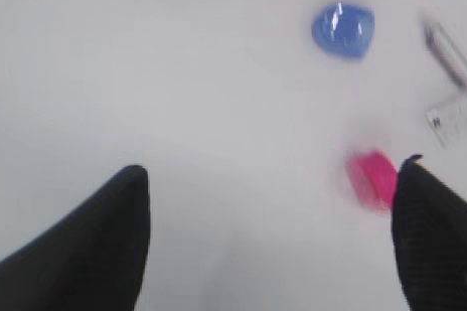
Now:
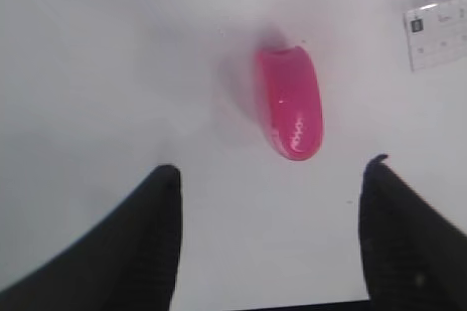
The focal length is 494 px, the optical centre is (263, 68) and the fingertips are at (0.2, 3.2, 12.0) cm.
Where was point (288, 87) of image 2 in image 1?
[379, 169]
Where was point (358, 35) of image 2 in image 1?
[404, 136]
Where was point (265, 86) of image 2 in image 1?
[364, 175]
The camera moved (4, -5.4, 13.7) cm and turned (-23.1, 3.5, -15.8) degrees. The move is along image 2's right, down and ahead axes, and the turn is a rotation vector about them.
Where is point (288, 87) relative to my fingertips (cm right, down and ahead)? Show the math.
Same point in image 1: (379, 169)
Lens distortion: small
Without the rotation = (379, 169) rotated by (23.1, -3.5, 15.8) degrees = (343, -7)
Shift in y = -7 - 87 = -94 px
Pixels from centre = -7 - 68 = -75 px
Depth = (focal length × move down - pixels from centre × move ahead) / shift = (494 × (-5.4) - (-75) × 13.7) / (-94) = (-2667.6 - (-1027.5)) / (-94) = -1640.1 / (-94) = 17.4 cm
Right of the camera = (x - centre x) × depth / focal length = (288 - 263) × 17.4 / 494 = 0.9 cm
Down from the camera = (y - centre y) × depth / focal length = (87 - 68) × 17.4 / 494 = 0.7 cm
From the fingertips = (right, down, depth) - fingertips = (0.9, 0.7, 17.4) - (0.2, 3.2, 12.0) = (0.7, -2.5, 5.4) cm
Between the fingers? no
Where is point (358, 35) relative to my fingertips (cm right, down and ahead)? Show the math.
Same point in image 1: (404, 136)
Lens distortion: small
Without the rotation = (404, 136) rotated by (23.1, -3.5, 15.8) degrees = (377, -31)
Shift in y = -31 - 35 = -66 px
Pixels from centre = -31 - 68 = -99 px
Depth = (focal length × move down - pixels from centre × move ahead) / shift = (494 × (-5.4) - (-99) × 13.7) / (-66) = (-2667.6 - (-1356.3)) / (-66) = -1311.3 / (-66) = 19.9 cm
Right of the camera = (x - centre x) × depth / focal length = (358 - 263) × 19.9 / 494 = 3.8 cm
Down from the camera = (y - centre y) × depth / focal length = (35 - 68) × 19.9 / 494 = -1.3 cm
From the fingertips = (right, down, depth) - fingertips = (3.8, -1.3, 19.9) - (0.2, 3.2, 12.0) = (3.6, -4.5, 7.9) cm
Between the fingers? no
